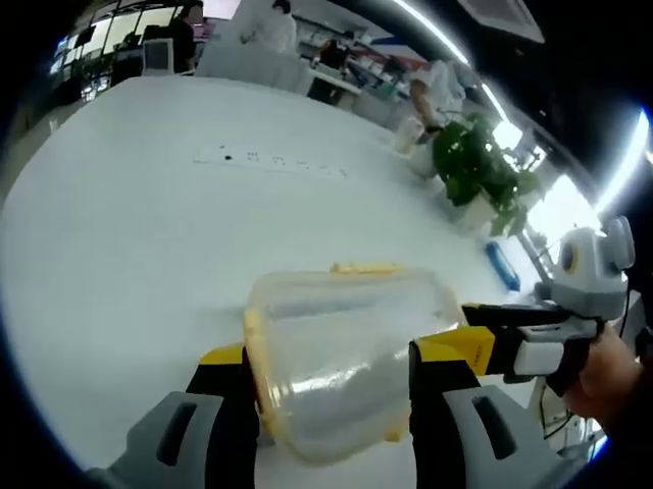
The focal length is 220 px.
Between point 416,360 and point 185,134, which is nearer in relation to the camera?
point 416,360

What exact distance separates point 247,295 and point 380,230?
21.8 cm

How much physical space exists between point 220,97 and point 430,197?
2.103 feet

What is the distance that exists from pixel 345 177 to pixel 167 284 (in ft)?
1.079

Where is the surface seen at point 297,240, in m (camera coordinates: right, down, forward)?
(-0.039, -0.004, 0.235)

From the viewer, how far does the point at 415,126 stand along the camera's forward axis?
25.44 inches

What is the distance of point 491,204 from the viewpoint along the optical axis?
0.436m

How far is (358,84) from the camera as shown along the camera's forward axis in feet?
12.938

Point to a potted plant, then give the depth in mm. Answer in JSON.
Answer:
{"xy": [479, 168], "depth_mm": 406}

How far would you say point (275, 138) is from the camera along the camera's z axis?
1.214 ft

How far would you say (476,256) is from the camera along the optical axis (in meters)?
0.473

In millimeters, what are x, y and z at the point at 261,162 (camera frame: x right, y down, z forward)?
(-108, -124, 299)

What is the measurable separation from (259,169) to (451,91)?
4.570 feet

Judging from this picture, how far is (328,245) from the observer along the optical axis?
252mm

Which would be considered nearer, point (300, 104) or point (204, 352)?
point (204, 352)

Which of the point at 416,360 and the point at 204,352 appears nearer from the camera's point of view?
the point at 416,360

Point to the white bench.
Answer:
[133,233]

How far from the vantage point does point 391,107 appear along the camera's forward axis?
219.2 centimetres

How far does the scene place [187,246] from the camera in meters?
0.168
